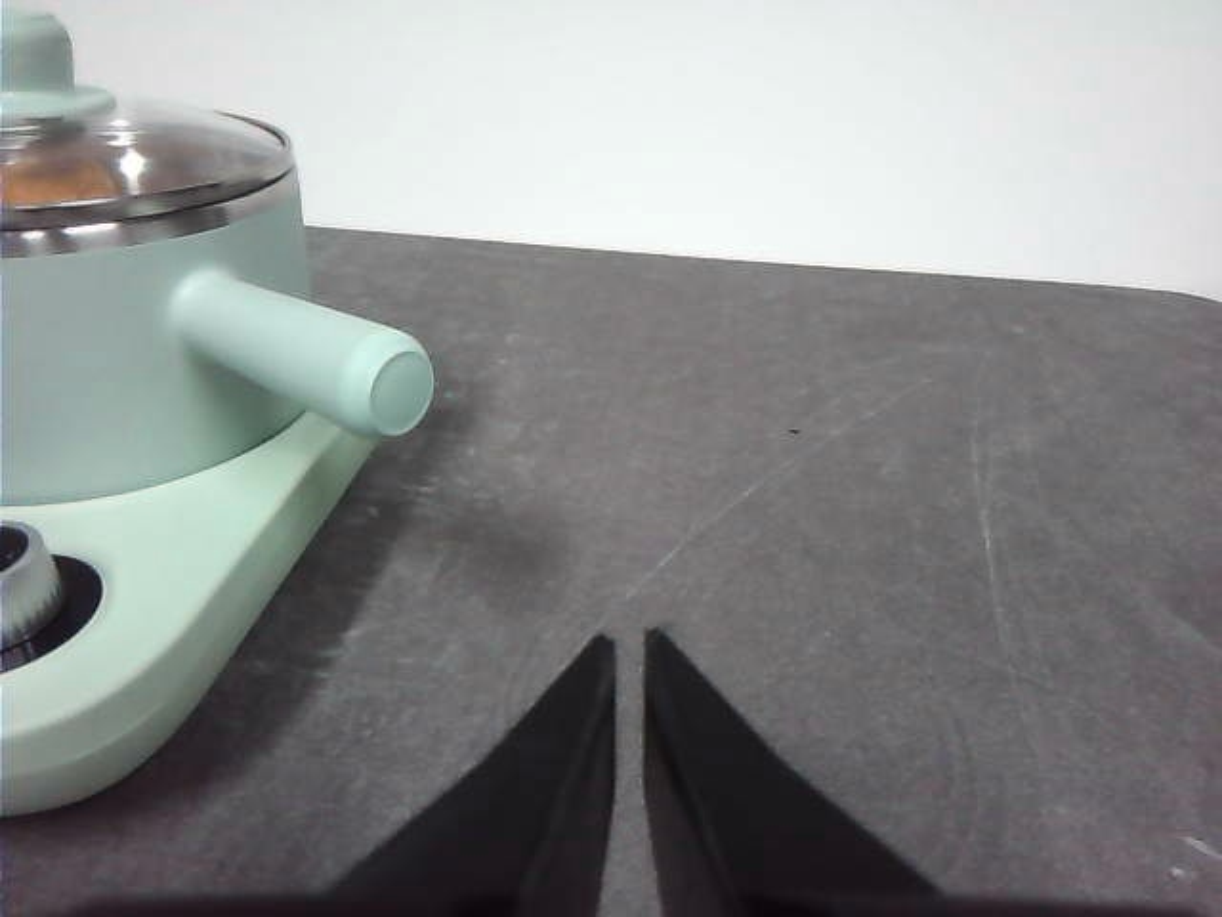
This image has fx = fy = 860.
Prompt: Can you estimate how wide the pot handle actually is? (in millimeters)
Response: 28mm.

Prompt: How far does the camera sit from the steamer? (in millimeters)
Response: 262mm.

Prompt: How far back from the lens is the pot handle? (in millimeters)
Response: 239mm.

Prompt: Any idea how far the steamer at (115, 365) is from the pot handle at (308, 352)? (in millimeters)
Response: 70mm.

